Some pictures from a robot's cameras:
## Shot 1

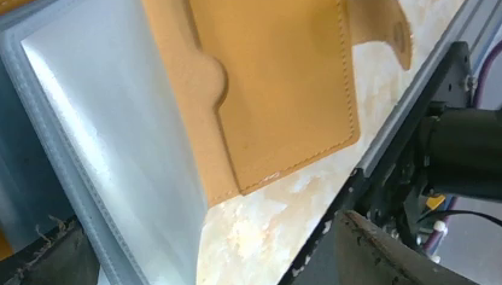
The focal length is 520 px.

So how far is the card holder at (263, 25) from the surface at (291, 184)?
10.2cm
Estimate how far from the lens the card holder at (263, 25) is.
18.4cm
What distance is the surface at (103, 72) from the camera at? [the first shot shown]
13.3cm
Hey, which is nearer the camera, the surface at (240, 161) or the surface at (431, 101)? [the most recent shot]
The surface at (240, 161)
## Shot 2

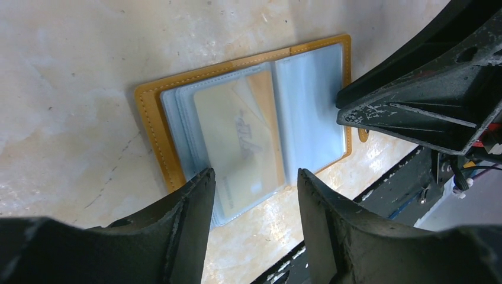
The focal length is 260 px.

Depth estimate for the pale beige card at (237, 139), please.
16.1cm
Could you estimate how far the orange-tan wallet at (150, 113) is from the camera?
13.6cm
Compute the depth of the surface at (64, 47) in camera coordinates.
11.1cm
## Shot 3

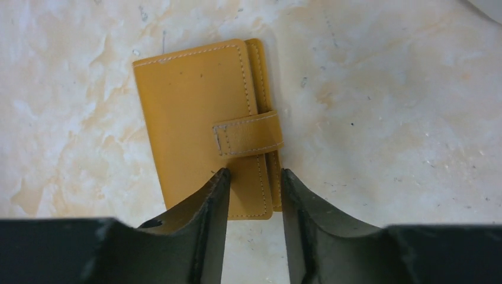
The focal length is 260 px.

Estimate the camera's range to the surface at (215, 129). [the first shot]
19.4cm
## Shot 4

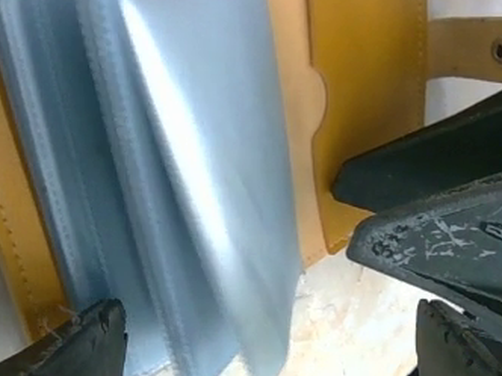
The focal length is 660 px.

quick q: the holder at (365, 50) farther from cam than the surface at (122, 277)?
Yes
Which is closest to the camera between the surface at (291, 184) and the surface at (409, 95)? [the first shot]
The surface at (291, 184)
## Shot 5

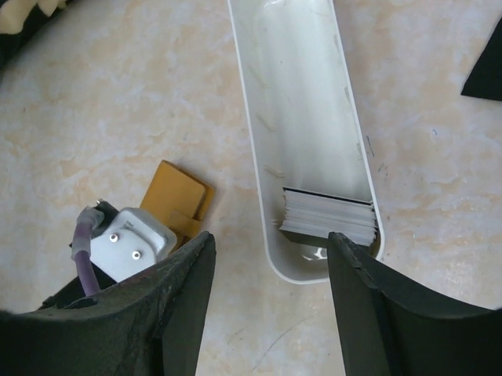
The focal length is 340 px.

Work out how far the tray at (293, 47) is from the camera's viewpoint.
40.1cm
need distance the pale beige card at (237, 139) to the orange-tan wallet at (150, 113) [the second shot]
5.3cm
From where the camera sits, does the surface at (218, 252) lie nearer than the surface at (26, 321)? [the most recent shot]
No
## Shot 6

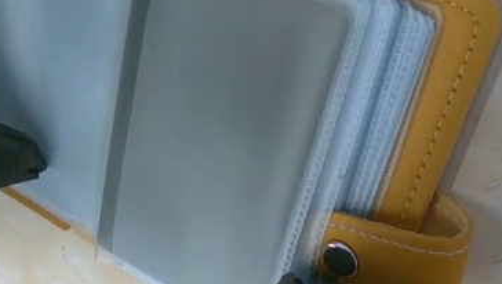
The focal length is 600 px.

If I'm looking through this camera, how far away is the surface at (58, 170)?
18.6cm
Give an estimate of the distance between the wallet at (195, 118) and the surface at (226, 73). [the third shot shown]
3.2cm
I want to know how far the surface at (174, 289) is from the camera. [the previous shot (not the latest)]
9.2cm
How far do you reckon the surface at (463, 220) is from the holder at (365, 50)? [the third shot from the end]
6.8cm
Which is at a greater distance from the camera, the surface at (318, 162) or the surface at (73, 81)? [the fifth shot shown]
The surface at (73, 81)
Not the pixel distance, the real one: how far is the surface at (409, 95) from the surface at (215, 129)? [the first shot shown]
21.7cm
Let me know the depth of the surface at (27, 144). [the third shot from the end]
13.5cm
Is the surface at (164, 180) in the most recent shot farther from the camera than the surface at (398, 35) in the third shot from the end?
No
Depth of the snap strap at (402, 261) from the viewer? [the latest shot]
12.7cm
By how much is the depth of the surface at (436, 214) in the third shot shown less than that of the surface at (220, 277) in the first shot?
8.4cm
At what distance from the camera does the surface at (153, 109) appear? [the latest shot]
16.1cm
